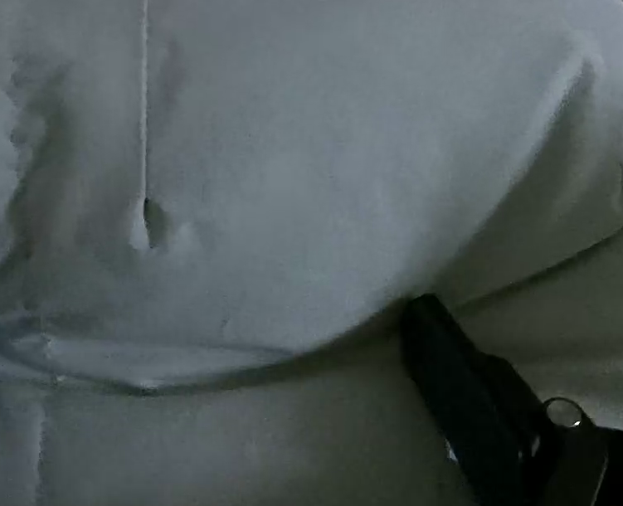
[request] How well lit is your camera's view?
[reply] The view is dim, with muted colours and soft detail.
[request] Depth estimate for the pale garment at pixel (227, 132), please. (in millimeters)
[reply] 93 mm.
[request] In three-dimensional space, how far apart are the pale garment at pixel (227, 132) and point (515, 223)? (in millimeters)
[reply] 72 mm.
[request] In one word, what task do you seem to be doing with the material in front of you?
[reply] Folding
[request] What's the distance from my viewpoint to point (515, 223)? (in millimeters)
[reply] 118 mm.
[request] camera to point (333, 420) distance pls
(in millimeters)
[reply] 112 mm.
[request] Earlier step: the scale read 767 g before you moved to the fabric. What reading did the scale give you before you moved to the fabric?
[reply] 767 g
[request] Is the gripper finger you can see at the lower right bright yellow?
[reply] No, it's black.
